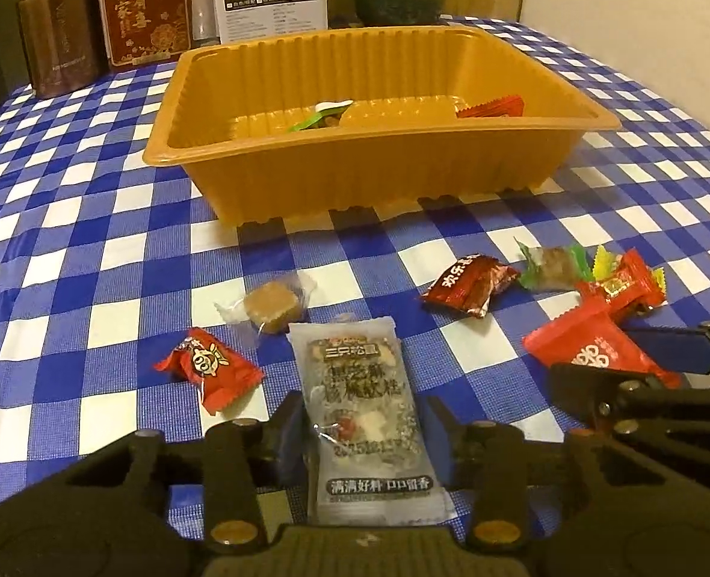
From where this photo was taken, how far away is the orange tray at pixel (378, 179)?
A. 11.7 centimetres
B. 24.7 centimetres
B
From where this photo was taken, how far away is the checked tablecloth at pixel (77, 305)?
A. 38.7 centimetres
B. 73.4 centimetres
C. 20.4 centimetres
C
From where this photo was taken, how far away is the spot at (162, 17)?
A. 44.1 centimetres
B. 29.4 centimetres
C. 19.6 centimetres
A
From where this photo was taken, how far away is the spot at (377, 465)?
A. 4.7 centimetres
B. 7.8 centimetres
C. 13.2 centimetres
C
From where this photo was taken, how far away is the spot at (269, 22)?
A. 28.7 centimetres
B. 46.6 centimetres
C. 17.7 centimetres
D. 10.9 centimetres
B
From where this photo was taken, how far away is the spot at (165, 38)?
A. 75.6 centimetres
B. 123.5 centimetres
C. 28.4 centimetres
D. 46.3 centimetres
D
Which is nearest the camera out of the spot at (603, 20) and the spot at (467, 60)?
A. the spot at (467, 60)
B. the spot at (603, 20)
A
